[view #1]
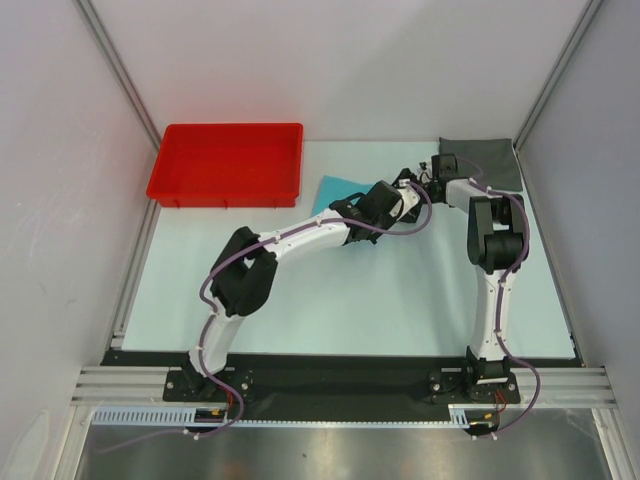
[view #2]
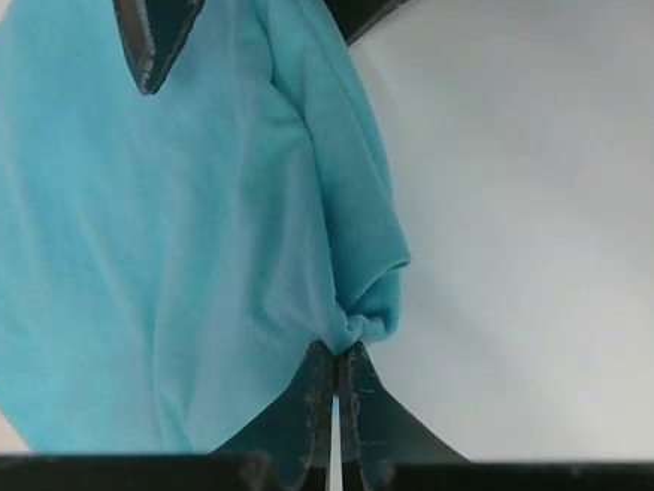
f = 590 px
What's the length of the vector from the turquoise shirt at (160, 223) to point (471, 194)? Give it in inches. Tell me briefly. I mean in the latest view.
approx 4.3 inches
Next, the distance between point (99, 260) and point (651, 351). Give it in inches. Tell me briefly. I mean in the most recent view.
About 7.9 inches apart.
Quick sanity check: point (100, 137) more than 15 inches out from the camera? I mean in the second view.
No.
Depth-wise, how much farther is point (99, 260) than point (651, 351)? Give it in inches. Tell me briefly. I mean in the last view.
Point (99, 260) sits 1.1 inches further back.
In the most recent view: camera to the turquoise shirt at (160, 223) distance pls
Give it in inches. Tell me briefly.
Roughly 8.0 inches from the viewpoint.
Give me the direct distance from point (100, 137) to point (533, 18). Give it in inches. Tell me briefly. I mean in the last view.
approx 6.1 inches
